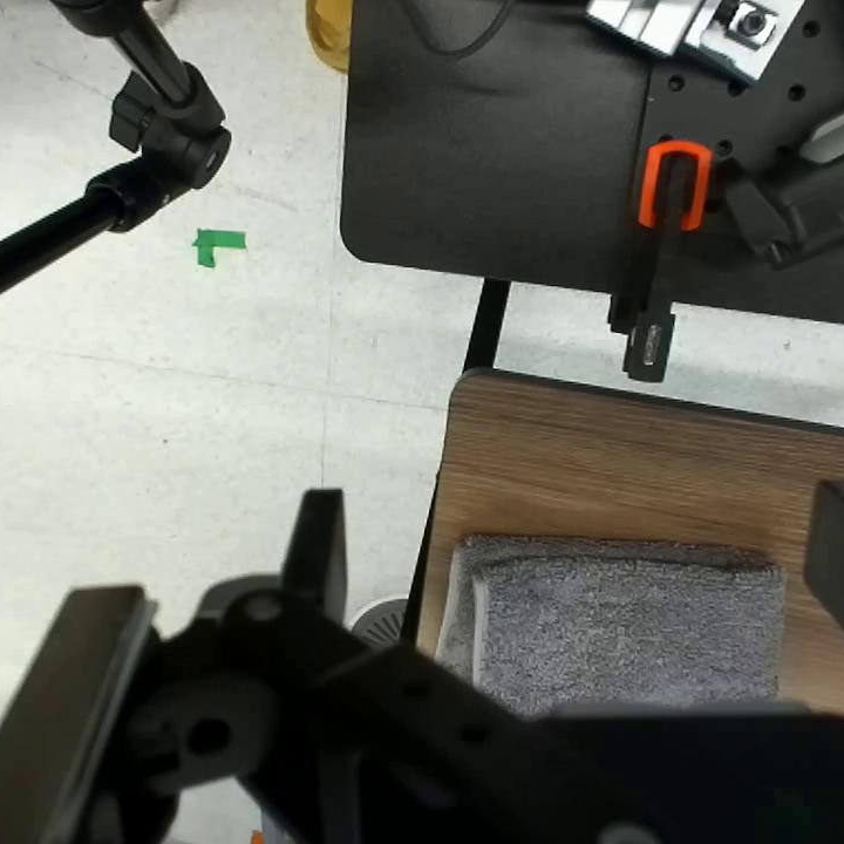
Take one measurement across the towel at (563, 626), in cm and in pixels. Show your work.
Actual size ≈ 18.4 cm
Edge pixels: (442, 623), (781, 634)
Size in pixels = √((781 - 442)² + (634 - 623)²) = 339 px
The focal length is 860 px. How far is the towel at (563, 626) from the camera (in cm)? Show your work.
Distance = focal length · actual size / size in pixels = 860 · 18.4 / 339 = 46.7 cm
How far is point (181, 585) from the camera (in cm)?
147.2
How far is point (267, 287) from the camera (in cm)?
123.4
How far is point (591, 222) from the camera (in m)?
0.422
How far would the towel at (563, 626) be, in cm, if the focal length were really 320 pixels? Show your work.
Distance = focal length · actual size / size in pixels = 320 · 18.4 / 339 = 17.4 cm
